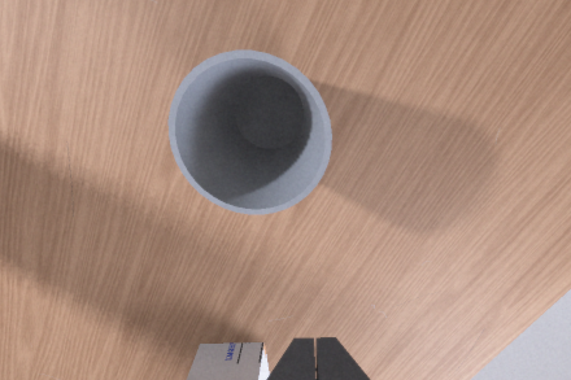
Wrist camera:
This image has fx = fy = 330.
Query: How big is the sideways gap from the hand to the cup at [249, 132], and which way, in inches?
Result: left: 1.5 in
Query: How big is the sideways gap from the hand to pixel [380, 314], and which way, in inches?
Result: right: 2.6 in
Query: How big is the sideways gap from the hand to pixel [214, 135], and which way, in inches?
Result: left: 2.1 in
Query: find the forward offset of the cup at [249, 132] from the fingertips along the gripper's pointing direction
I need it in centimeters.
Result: 14.3 cm
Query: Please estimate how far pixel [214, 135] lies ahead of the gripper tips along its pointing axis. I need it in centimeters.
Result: 10.9 cm
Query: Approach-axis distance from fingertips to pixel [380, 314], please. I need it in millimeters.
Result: 146 mm
